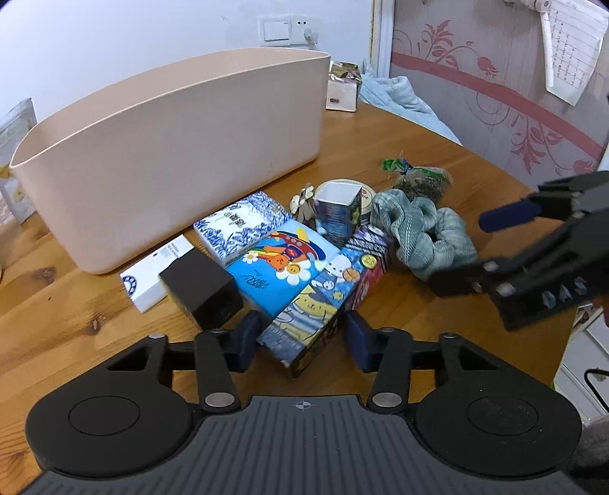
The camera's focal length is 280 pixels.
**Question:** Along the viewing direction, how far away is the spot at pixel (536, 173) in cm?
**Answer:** about 52.3 cm

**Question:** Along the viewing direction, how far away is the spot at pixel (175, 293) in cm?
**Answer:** about 14.7 cm

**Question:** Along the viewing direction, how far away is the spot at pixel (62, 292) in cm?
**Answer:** about 18.0 cm

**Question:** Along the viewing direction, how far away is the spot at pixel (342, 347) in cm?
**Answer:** about 15.9 cm

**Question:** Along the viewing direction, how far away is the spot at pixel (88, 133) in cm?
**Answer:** about 11.7 cm

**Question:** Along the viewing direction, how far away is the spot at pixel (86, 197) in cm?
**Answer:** about 14.0 cm

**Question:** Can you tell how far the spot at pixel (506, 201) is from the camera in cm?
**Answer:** about 26.2 cm

